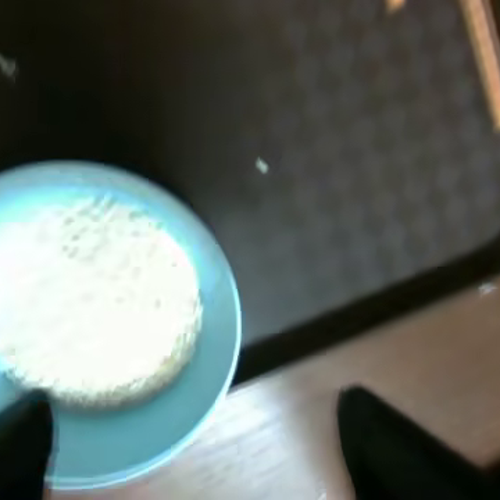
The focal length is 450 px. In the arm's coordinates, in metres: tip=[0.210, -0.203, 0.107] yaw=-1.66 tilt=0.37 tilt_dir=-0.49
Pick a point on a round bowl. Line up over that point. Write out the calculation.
Round bowl: at (68, 313)
Spot straight below the gripper: (160, 306)
Error right in the picture ≈ -0.039 m
Error up in the picture ≈ -0.003 m
Picture right, in the arm's axes = (cos(yaw), sin(yaw)) = (cos(-1.66), sin(-1.66)) = (-0.089, -0.996)
Picture up, in the arm's axes = (-sin(yaw), cos(yaw)) = (0.996, -0.089)
Move = error right × picture right + error up × picture up = -0.039 × (-0.089, -0.996) + (-0.003) × (0.996, -0.089) = (0.000, 0.039) m
Target = tip + move = (0.210, -0.203) + (0.000, 0.039) = (0.210, -0.164) m
Length of the move = √(0.000² + 0.039²) = 0.039 m
Lined up before the move (within 0.02 m)? 0.039 ≥ 0.02, so no
